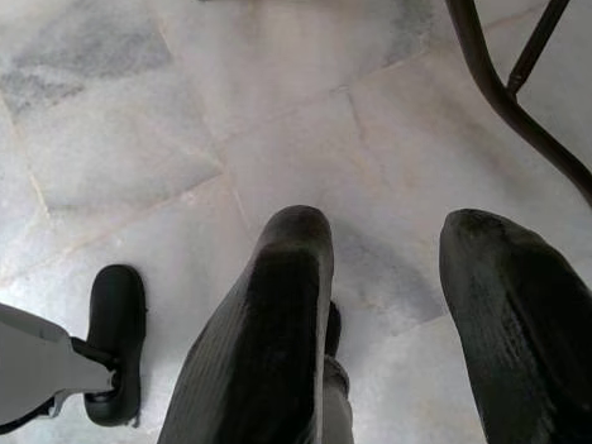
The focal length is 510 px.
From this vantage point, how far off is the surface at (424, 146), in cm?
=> 67.2 centimeters
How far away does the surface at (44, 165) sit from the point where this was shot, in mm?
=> 726 millimeters
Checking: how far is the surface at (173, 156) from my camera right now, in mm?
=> 704 millimeters
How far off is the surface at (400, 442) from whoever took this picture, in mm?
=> 643 millimeters
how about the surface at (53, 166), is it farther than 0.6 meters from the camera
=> yep
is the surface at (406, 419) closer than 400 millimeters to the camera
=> nope
